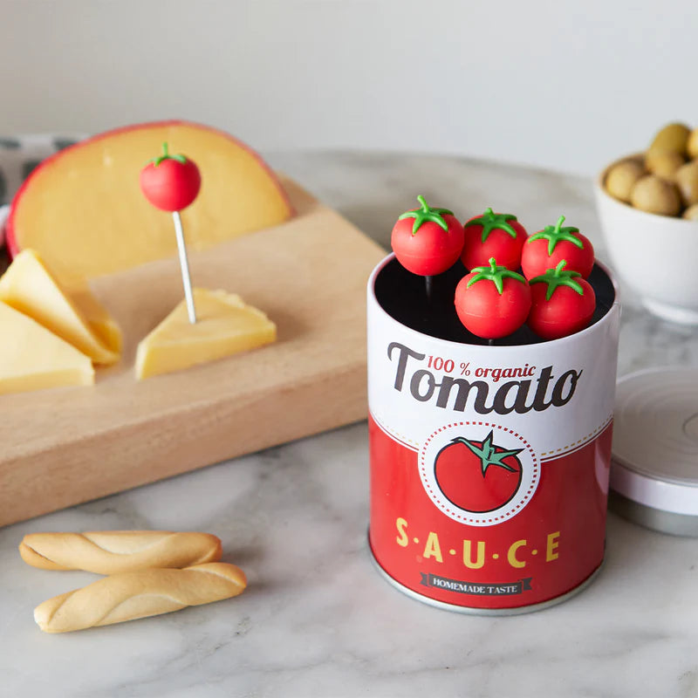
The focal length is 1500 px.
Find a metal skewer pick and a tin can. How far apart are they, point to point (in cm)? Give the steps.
Metal skewer pick: at (184, 267), depth ≈ 50.8 cm
Tin can: at (488, 454), depth ≈ 40.0 cm
Difference across the image ≈ 10.8 cm
Depth difference = 50.8 - 40.0 = 10.8 cm
Straight-line distance = sqrt(difference across the image^2 + depth difference^2) = sqrt(10.8^2 + 10.8^2) = 15.3 cm
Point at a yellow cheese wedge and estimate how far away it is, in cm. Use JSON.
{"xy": [117, 210], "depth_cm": 59.7}
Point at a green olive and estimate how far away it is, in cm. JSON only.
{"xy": [655, 195], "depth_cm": 52.9}
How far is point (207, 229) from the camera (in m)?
0.61
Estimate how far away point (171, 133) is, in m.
0.61
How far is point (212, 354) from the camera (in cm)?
51.3
